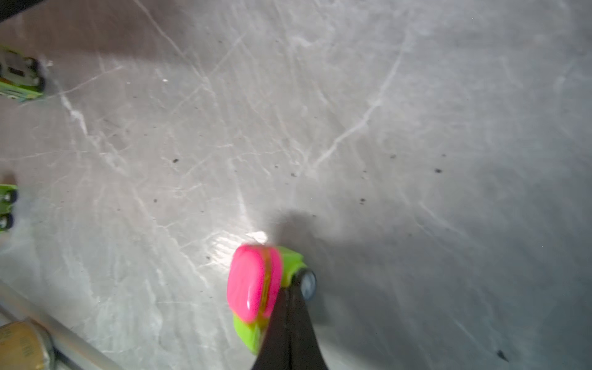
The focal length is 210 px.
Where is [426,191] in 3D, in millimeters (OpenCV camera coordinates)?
(70, 6, 106)

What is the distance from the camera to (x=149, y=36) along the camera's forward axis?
160 mm

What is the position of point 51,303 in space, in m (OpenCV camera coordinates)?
(-0.203, 0.100, 0.177)

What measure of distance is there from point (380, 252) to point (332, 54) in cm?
10.8

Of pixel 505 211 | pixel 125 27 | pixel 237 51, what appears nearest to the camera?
pixel 505 211

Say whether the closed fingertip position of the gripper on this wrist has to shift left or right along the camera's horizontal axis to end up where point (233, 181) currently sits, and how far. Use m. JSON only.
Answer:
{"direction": "left", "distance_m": 0.035}

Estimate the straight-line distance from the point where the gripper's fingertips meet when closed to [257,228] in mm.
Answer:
45

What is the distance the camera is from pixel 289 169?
0.412ft

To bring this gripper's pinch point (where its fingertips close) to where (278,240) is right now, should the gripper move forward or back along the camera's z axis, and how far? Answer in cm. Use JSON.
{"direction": "forward", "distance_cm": 3.2}

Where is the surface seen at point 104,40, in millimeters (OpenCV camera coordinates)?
(-154, -108, 173)

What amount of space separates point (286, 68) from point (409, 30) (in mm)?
70

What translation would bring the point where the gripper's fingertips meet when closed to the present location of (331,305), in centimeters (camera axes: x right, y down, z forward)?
(2.4, 1.6, 2.1)

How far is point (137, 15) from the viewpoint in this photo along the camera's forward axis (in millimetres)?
164

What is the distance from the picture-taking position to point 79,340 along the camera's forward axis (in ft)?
0.55

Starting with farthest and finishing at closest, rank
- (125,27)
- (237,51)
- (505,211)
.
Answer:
(125,27)
(237,51)
(505,211)

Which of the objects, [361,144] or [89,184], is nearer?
[361,144]

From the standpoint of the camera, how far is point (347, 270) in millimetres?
114

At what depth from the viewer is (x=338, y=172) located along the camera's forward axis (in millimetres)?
118

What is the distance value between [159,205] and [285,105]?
0.11 meters

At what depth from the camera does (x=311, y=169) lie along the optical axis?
12.2 centimetres

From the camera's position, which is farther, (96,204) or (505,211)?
(96,204)

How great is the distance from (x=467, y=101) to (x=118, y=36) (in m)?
0.25

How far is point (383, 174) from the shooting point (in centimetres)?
11.2

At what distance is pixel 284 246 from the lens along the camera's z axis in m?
0.12

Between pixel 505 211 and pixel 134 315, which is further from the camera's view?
pixel 134 315

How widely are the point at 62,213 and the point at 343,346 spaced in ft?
0.79
